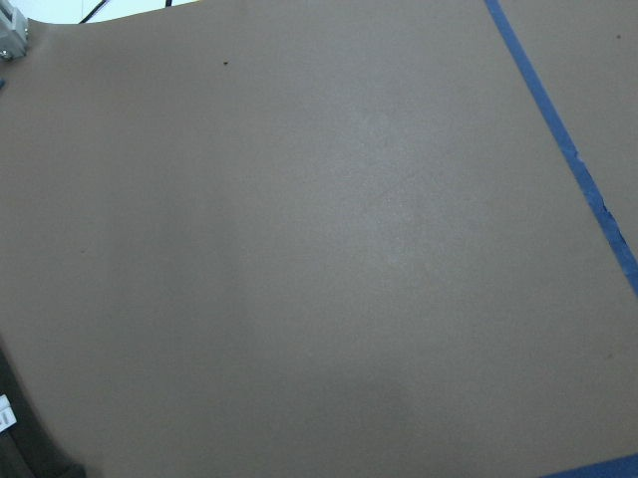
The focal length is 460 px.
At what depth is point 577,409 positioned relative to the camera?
23.9cm

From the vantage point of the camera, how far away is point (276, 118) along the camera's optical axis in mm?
335

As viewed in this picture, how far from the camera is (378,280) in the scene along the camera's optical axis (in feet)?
0.910

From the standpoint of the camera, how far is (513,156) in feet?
1.004

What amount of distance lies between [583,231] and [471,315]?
0.294 ft

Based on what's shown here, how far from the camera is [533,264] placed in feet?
0.899

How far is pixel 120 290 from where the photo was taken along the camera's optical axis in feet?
0.944

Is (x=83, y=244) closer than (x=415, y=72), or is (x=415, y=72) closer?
(x=83, y=244)

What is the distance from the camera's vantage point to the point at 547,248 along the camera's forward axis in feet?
0.910

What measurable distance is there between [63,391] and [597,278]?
31.5 centimetres

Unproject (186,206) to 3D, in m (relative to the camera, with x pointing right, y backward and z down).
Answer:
(-0.089, -0.309, -0.021)

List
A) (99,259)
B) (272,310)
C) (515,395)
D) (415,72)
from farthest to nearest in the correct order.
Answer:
(415,72) > (99,259) > (272,310) > (515,395)

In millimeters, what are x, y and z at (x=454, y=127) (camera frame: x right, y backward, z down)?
(93, -319, -76)

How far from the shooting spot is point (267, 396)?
9.98 inches

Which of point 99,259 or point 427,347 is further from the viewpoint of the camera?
point 99,259

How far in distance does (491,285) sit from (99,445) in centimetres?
23.8

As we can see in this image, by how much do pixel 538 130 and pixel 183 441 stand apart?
0.966ft

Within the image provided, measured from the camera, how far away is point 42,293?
0.291 m

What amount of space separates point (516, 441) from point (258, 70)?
0.302 m

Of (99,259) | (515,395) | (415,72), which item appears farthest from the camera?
(415,72)

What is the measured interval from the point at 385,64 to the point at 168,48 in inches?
6.89

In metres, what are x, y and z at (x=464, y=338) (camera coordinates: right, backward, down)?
(0.081, -0.259, 0.057)
